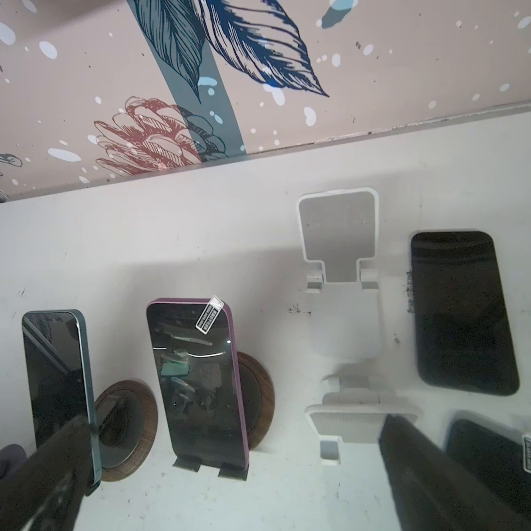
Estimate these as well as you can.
How far are the pincers' tips from the purple-edged black phone @ (x=197, y=382)? Measure in millimetres. Answer: 153 mm
